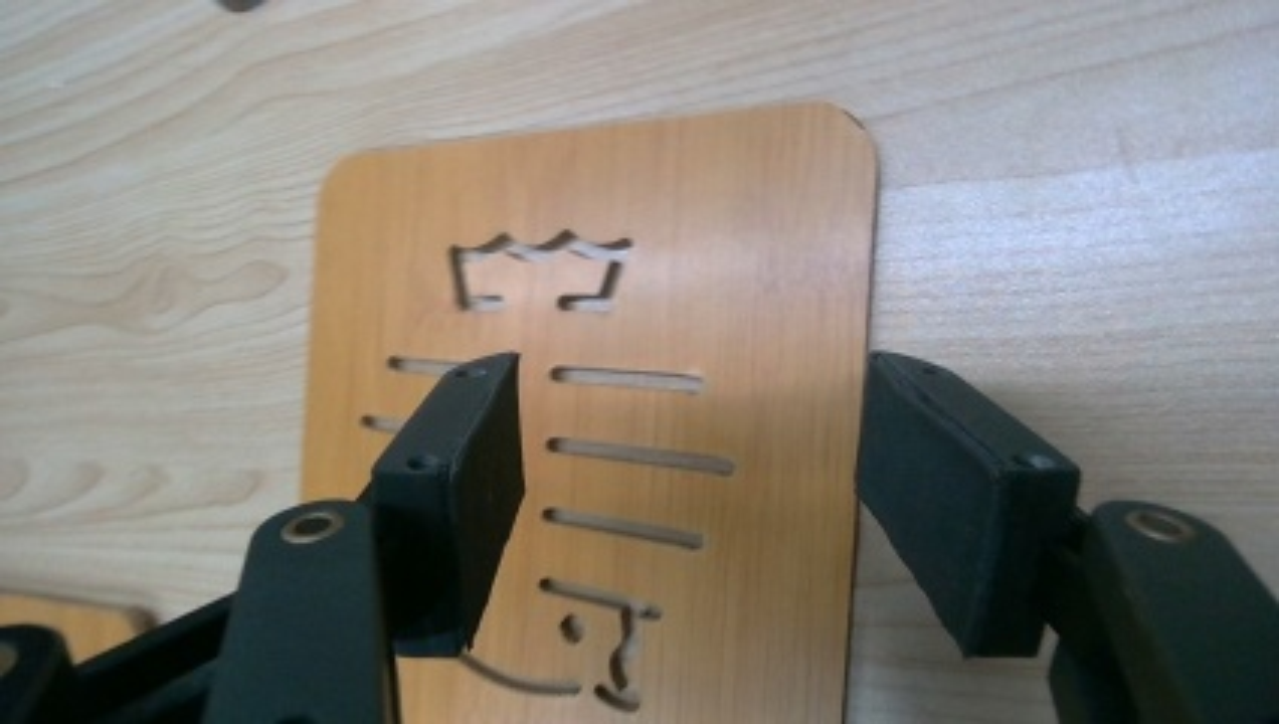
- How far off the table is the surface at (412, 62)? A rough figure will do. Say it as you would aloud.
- zero centimetres
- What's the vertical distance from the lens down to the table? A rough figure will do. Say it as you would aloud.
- twelve centimetres
